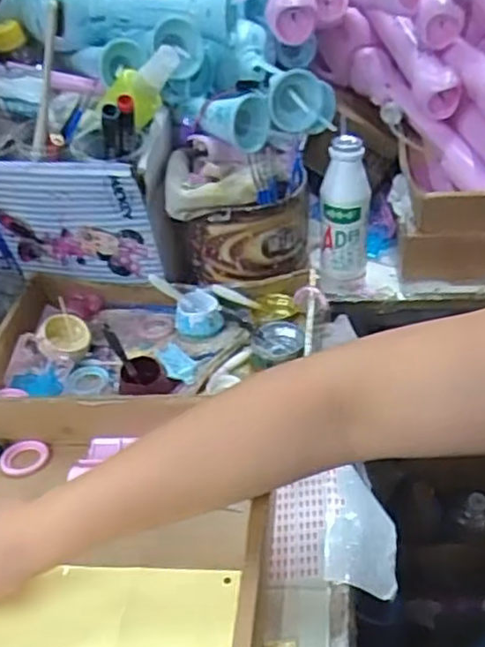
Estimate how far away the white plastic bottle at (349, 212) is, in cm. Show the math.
Opposite edges: (344, 134), (344, 288)
Physical size ~ 15.9 cm
Size in the image = 288 - 134 = 154 px
Focal length ~ 670 px
Distance from the camera = focal length * physical size / size in the image = 670 * 15.9 / 154 = 69.2 cm
